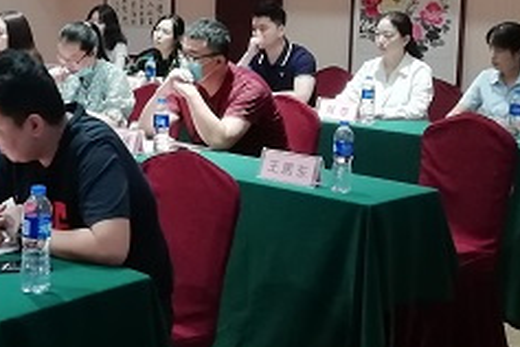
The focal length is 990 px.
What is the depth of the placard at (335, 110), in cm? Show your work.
Opposite edges: (316, 108), (358, 108)
True size ≈ 21.3 cm
Size in pixels = 358 - 316 = 42 px
Depth = focal length × true size / size in pixels = 990 × 21.3 / 42 = 502.1 cm
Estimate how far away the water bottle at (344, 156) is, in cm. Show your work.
Opposite edges: (344, 120), (340, 193)
True size ≈ 24.2 cm
Size in pixels = √((344 - 340)² + (193 - 120)²) = 73 px
Depth = focal length × true size / size in pixels = 990 × 24.2 / 73 = 328.2 cm
